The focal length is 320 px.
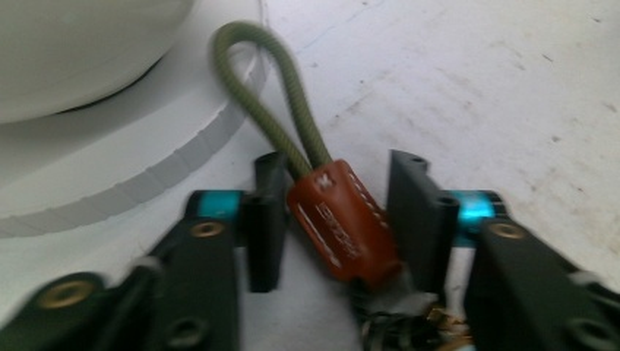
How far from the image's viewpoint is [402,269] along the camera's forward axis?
0.326 ft

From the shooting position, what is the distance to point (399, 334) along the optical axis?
0.087 m

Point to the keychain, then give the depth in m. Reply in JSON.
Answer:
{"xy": [342, 227], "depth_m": 0.096}

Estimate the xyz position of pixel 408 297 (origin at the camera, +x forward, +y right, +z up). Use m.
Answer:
(0.098, 0.030, -0.038)

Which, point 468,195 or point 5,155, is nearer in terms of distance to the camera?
point 468,195

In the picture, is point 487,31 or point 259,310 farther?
point 487,31

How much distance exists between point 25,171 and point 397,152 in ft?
0.394

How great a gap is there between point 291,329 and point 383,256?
0.116ft

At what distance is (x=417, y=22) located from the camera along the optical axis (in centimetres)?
15.5

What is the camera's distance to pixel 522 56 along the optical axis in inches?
5.71

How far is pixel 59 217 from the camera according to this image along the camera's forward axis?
0.103 m

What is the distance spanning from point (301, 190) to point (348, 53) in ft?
0.257

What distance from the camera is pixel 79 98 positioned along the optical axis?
0.092 metres

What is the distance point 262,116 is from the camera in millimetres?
109

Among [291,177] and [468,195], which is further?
[291,177]

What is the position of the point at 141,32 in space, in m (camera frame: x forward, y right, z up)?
(0.084, -0.045, 0.038)

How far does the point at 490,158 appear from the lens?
121 mm

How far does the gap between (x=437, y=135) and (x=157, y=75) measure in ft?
0.369
